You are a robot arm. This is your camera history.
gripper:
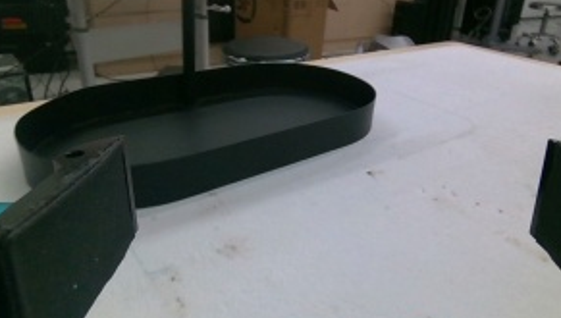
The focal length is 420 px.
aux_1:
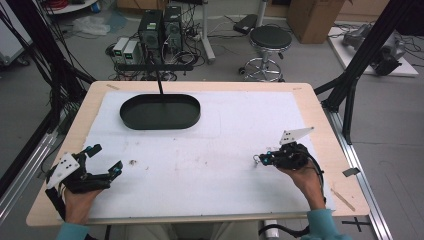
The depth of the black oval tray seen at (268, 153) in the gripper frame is 30 cm.
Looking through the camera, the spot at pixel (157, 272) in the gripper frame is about 21 cm away.
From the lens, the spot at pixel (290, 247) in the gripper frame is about 23 cm away.
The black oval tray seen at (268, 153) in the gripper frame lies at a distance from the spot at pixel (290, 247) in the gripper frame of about 9 cm.
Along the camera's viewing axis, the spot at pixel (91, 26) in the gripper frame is 175 cm out.
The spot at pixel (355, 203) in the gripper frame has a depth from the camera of 27 cm.
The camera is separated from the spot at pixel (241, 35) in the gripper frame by 251 cm.
